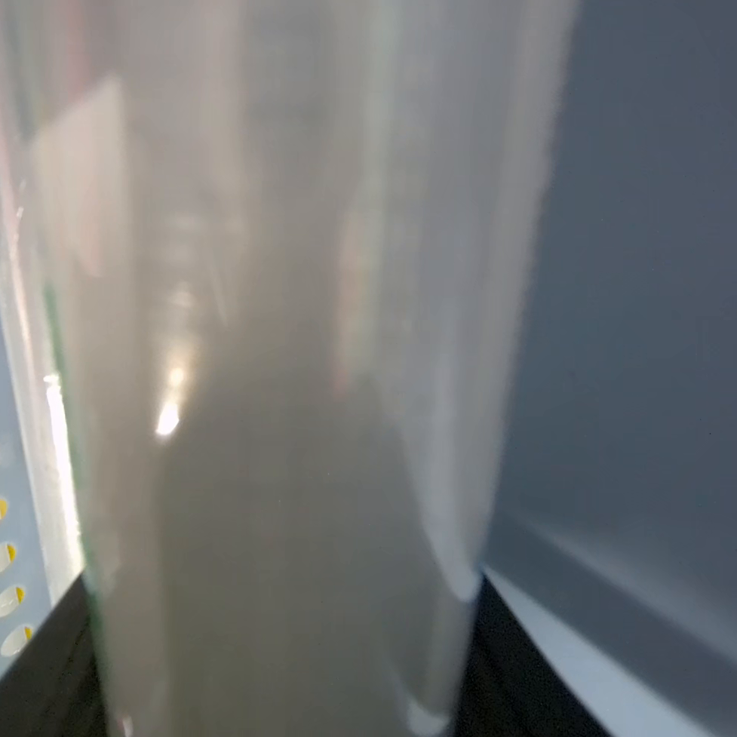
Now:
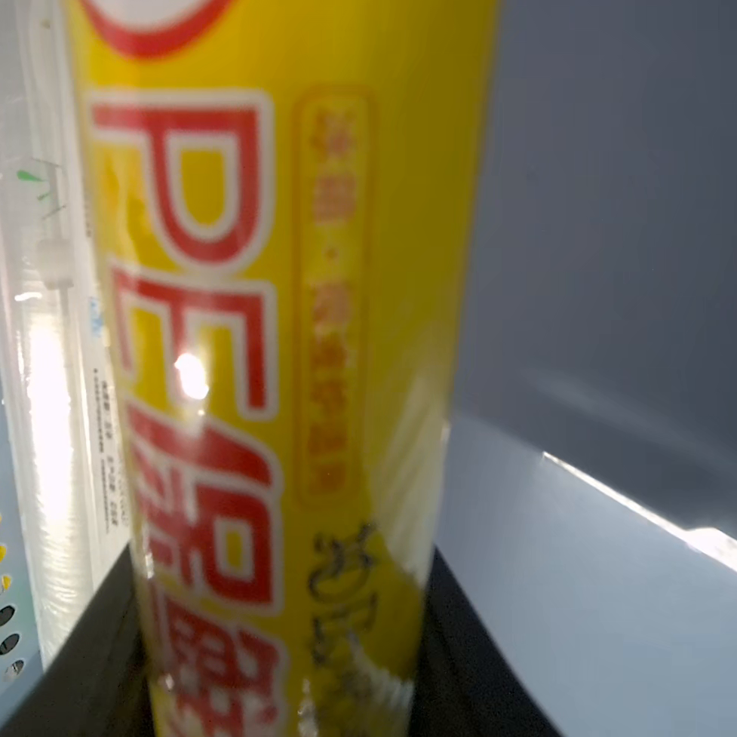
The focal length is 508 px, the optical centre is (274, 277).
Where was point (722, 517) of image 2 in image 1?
out of view
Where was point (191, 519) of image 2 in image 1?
moved
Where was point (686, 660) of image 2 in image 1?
out of view
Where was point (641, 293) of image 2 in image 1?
out of view
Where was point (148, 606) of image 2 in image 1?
on the gripper
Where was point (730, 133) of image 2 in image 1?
out of view
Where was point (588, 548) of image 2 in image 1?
out of view
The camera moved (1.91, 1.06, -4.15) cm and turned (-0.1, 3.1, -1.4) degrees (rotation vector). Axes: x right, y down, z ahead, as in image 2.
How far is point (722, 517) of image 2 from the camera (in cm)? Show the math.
Same point in image 1: out of view, so can't triangulate
Depth ~ 8.9 cm
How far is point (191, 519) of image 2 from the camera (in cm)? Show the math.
Same point in image 1: it moved, so can't triangulate
Depth ~ 5.3 cm
